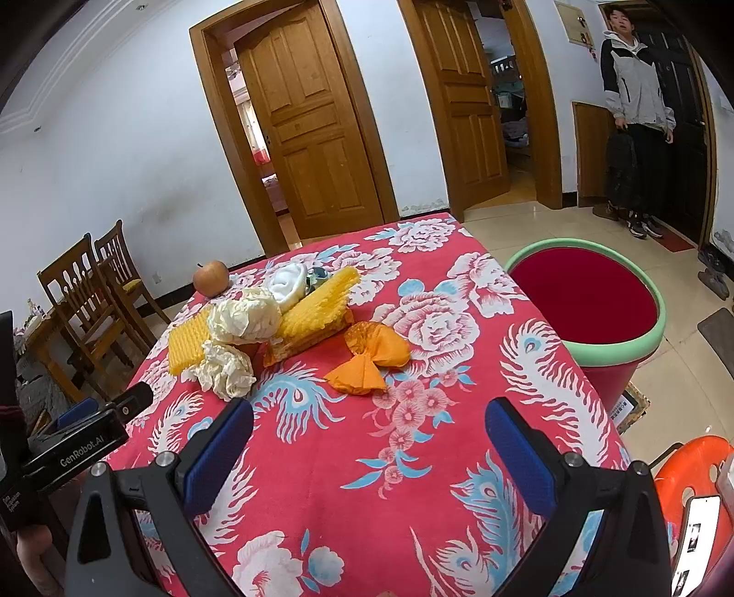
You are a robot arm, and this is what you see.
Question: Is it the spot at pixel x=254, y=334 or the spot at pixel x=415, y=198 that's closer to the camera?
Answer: the spot at pixel x=254, y=334

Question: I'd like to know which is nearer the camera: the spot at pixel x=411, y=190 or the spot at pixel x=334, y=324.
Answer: the spot at pixel x=334, y=324

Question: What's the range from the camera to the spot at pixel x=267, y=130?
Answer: approx. 174.1 cm

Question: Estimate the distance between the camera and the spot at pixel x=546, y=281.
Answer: approx. 38.4 cm

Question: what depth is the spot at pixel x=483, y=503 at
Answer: approx. 12.6 cm

